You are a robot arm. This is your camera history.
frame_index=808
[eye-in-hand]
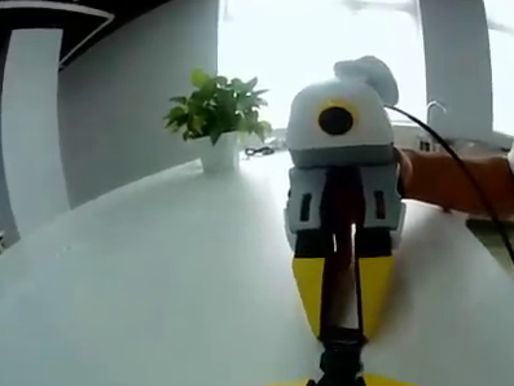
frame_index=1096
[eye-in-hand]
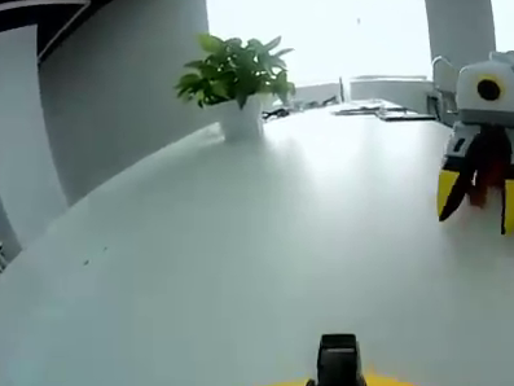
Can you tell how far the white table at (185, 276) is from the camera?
23.4 centimeters
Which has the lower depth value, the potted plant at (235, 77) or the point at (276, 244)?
the point at (276, 244)
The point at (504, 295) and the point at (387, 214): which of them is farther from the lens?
the point at (387, 214)
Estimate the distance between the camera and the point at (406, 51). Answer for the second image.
176.8 centimeters
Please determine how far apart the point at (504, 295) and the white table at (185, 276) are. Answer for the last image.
25.3 centimeters
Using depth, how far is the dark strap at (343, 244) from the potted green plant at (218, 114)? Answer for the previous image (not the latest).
73.3 centimeters
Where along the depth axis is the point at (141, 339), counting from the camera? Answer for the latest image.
17.3 centimeters
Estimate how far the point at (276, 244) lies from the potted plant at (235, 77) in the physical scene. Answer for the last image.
64.4 centimeters
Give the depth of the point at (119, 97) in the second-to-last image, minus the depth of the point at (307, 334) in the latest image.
230.9 centimeters
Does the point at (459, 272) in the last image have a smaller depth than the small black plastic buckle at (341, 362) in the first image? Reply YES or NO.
NO
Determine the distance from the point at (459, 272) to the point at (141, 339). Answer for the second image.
23.9 centimeters
